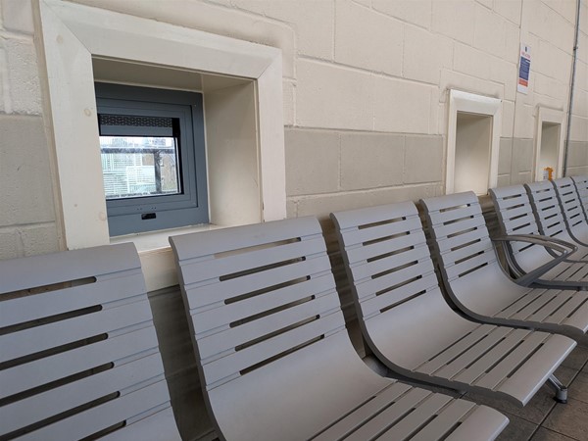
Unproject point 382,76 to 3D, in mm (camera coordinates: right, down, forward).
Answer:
(437, -708, 2062)

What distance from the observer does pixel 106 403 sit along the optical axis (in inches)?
38.4

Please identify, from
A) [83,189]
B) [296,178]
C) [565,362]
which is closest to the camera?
[83,189]

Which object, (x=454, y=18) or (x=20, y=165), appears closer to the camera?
(x=20, y=165)

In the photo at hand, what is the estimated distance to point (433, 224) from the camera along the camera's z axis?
2057 millimetres

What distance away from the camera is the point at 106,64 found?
1.22m

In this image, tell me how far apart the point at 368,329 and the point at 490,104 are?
2.16 metres

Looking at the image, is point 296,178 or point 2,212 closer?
point 2,212

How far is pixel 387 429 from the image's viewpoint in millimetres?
1155

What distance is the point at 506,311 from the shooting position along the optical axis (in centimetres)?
197

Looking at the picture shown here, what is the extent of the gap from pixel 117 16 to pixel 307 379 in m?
1.21

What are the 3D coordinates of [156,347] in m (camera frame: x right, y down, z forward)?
(-0.35, 0.33, 1.07)

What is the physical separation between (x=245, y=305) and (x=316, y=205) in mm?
682

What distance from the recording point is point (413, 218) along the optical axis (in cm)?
195

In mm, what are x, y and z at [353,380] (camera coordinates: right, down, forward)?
(198, 534, 1395)

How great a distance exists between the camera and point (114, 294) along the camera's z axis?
1031 millimetres

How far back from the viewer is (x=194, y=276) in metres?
1.16

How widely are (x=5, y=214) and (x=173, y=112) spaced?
0.73m

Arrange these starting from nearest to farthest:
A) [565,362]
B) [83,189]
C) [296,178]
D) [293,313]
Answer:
[83,189] < [293,313] < [296,178] < [565,362]

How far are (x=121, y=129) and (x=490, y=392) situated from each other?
1.50m

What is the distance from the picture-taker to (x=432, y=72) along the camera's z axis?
2.39 m

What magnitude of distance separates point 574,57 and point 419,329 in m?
4.15

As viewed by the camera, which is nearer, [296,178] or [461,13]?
[296,178]
